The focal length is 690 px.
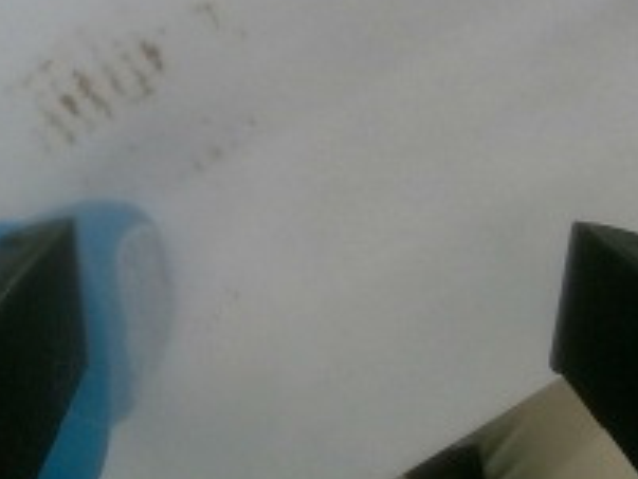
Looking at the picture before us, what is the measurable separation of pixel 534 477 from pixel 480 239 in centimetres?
25.0

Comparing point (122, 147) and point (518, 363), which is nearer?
point (122, 147)

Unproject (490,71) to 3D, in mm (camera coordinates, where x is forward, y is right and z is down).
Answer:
(333, 80, -79)

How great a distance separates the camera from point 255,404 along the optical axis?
1.093 feet

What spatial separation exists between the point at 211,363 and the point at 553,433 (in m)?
0.280

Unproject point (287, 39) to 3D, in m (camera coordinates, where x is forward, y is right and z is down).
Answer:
(0.322, -0.015, -0.093)

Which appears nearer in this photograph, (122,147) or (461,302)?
(122,147)

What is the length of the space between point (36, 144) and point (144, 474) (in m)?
0.168

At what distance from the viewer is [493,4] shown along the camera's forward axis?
331mm

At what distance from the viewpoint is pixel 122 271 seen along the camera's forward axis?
32.2cm

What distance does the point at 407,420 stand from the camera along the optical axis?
341 millimetres

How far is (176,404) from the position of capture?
0.329 metres

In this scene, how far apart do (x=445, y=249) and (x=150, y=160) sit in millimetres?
147

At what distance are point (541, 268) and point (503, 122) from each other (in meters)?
0.072

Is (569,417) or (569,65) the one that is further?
(569,417)

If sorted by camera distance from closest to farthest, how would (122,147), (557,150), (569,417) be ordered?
1. (122,147)
2. (557,150)
3. (569,417)

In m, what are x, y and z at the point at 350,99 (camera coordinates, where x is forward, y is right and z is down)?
(0.327, 0.014, -0.066)

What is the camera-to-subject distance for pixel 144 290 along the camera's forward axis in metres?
0.324

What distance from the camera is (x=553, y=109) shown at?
0.338 m

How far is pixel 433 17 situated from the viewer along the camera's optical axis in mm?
328

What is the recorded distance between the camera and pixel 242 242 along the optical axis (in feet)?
1.072

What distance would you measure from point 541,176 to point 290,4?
14.4 cm

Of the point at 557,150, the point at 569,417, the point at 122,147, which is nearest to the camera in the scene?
the point at 122,147
